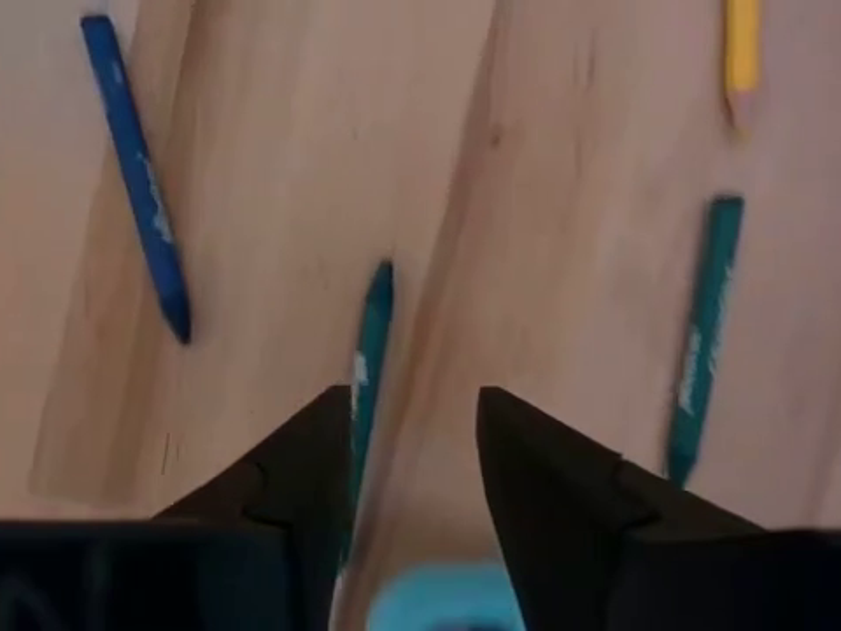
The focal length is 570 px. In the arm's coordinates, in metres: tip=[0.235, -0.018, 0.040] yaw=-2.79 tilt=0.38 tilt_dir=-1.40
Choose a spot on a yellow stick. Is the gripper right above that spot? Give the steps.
Yellow stick: at (738, 81)
Going straight down, the gripper lands at: (396, 392)
Offset right in the image: about 0.099 m
Offset up in the image: about 0.088 m
Image right, in the arm's axes = (cos(yaw), sin(yaw)) = (cos(-2.79), sin(-2.79)) = (-0.939, -0.344)
Image up, in the arm's axes = (-sin(yaw), cos(yaw)) = (0.344, -0.939)
Move = offset right * image right + offset up * image up = 0.099 * (-0.939, -0.344) + 0.088 * (0.344, -0.939) = (-0.063, -0.117) m
New position = tip + move = (0.235, -0.018) + (-0.063, -0.117) = (0.172, -0.135) m
Distance to move = sqrt((-0.063)^2 + (-0.117)^2) = 0.133 m
Lined up (within 0.02 m)? 0.133 >= 0.02, so no
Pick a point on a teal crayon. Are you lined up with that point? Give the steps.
Teal crayon: at (726, 211)
Going straight down, the gripper lands at: (396, 392)
Offset right in the image: about 0.097 m
Offset up in the image: about 0.052 m
Image right, in the arm's axes = (cos(yaw), sin(yaw)) = (cos(-2.79), sin(-2.79)) = (-0.939, -0.344)
Image up, in the arm's axes = (-sin(yaw), cos(yaw)) = (0.344, -0.939)
Move = offset right * image right + offset up * image up = 0.097 * (-0.939, -0.344) + 0.052 * (0.344, -0.939) = (-0.073, -0.082) m
New position = tip + move = (0.235, -0.018) + (-0.073, -0.082) = (0.162, -0.100) m
Distance to move = sqrt((-0.073)^2 + (-0.082)^2) = 0.110 m
Lined up (within 0.02 m)? 0.110 >= 0.02, so no
